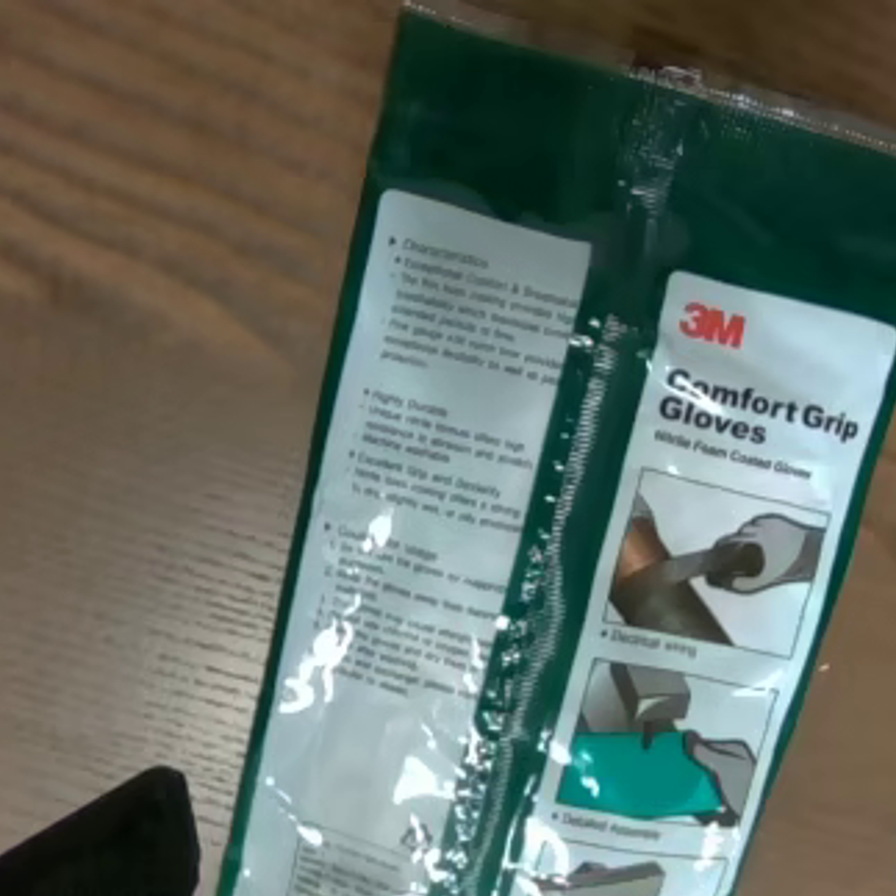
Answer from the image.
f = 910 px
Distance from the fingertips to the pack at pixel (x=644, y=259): 15 cm.
